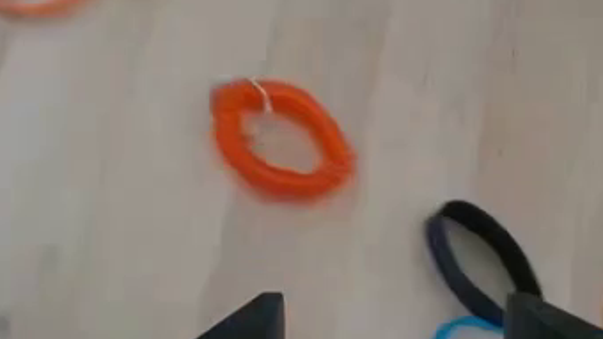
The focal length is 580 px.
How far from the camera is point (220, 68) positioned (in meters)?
0.238

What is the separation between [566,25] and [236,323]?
0.781ft

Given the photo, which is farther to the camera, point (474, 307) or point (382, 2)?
point (382, 2)

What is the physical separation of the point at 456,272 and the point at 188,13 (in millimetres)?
149

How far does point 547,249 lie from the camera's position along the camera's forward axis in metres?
0.226

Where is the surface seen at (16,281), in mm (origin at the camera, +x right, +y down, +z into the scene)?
(-98, 39, 204)

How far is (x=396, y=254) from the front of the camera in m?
0.219

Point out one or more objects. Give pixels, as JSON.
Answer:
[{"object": "orange coiled band", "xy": [282, 137]}, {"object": "black band", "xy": [479, 254]}]

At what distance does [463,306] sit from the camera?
21.5 centimetres

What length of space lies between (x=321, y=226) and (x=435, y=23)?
105mm

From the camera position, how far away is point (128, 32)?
0.785ft

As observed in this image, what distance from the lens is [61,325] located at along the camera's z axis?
0.658 ft

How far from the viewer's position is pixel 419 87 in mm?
244

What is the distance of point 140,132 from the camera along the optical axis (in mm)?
226

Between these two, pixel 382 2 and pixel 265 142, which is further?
pixel 382 2

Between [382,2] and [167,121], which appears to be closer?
[167,121]

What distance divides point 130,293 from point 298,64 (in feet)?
0.365

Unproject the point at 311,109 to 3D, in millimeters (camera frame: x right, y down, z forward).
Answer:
(4, -23, 229)
